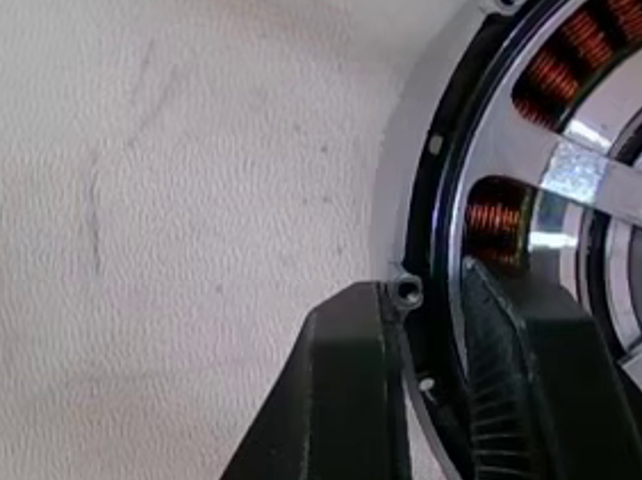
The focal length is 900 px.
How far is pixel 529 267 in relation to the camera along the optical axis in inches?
4.81

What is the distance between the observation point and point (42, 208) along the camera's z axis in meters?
0.139

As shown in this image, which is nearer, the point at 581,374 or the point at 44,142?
the point at 581,374

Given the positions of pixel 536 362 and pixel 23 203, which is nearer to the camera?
pixel 536 362

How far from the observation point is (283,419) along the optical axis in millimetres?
71

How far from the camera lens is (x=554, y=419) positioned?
7.0cm

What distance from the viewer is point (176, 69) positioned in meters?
0.136

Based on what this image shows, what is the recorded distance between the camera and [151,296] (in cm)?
14.1

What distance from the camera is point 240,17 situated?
0.445 feet

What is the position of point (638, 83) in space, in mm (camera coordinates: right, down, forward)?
(43, -21, 121)

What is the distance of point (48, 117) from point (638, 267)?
0.088 metres

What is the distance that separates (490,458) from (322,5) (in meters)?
0.079

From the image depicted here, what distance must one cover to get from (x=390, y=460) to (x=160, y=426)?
85 millimetres

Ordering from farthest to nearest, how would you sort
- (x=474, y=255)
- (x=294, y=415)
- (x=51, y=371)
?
(x=51, y=371) → (x=474, y=255) → (x=294, y=415)

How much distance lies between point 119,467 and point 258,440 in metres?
0.083

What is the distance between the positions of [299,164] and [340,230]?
1.2 centimetres

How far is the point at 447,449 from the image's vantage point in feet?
0.413

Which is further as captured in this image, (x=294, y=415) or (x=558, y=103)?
(x=558, y=103)

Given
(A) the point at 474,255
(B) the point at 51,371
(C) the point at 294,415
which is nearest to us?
(C) the point at 294,415

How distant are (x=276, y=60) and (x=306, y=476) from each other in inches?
3.30

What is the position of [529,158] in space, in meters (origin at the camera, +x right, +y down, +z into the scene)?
(0.028, -0.011, 0.119)

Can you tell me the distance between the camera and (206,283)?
0.141 meters

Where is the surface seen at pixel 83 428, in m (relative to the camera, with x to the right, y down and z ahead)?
(-0.038, 0.030, 0.144)
